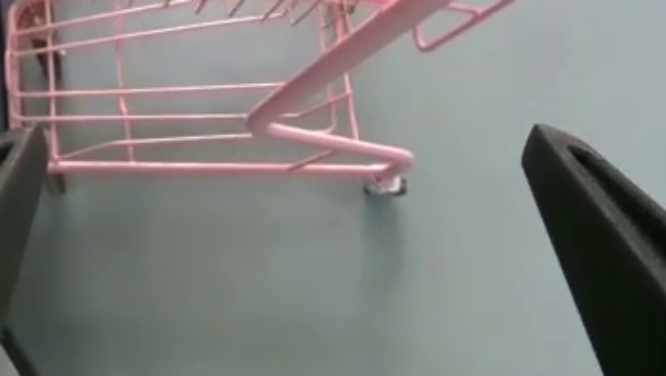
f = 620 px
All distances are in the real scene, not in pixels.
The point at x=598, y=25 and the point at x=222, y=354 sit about 38.4 inches from each other.
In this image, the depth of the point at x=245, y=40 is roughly 43.1 inches.
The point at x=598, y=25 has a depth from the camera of 52.3 inches.
